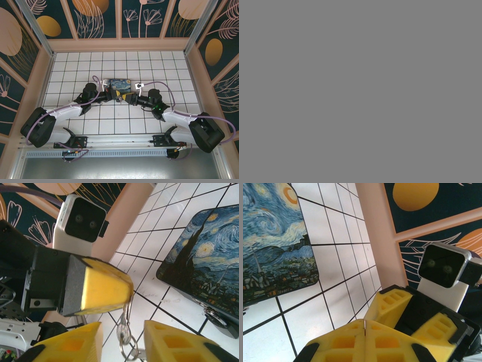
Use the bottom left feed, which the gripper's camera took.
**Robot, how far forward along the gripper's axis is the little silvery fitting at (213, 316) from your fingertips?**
6.4 centimetres

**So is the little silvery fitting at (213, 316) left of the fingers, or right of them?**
right

